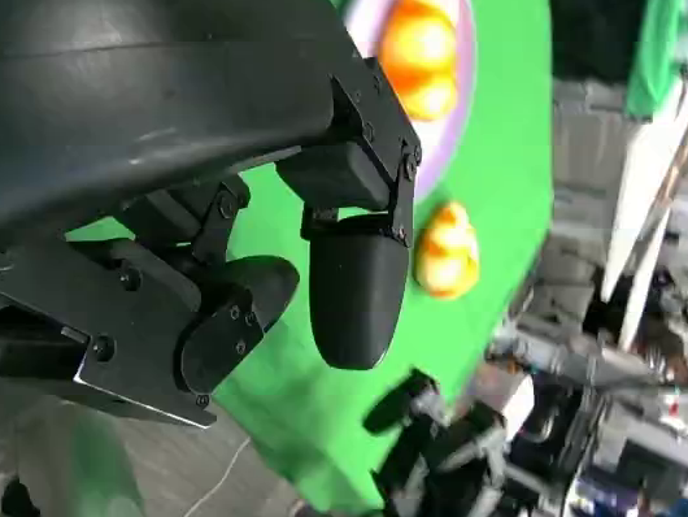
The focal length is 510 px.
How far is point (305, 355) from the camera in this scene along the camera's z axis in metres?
0.432

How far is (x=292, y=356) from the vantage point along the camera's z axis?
419mm

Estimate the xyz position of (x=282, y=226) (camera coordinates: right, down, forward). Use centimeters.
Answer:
(-4.4, -2.3, 36.8)

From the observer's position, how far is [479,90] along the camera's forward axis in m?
0.558

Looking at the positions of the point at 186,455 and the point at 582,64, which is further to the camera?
the point at 186,455

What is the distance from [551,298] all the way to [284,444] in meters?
3.714

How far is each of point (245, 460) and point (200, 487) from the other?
0.166m

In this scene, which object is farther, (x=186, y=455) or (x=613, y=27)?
(x=186, y=455)

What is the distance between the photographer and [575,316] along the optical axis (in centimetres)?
369.0

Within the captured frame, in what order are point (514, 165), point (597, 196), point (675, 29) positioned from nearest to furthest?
point (514, 165)
point (675, 29)
point (597, 196)

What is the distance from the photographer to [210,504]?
1.458 metres

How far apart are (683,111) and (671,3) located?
706 millimetres

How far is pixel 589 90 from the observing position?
3.569ft

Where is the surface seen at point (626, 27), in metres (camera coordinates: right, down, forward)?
(0.534, -0.438, 0.971)

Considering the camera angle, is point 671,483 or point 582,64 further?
point 671,483

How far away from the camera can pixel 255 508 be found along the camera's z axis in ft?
5.373

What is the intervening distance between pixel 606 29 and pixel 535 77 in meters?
0.452

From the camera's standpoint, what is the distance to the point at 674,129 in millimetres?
1446

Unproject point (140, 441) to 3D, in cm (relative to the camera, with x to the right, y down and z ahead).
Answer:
(-48.8, 44.0, 121.0)

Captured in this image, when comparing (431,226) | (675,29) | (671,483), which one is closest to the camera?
(431,226)

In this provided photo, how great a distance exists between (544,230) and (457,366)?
33.3 centimetres

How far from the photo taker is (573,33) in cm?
103.1

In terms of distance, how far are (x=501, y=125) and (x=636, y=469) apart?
2819mm
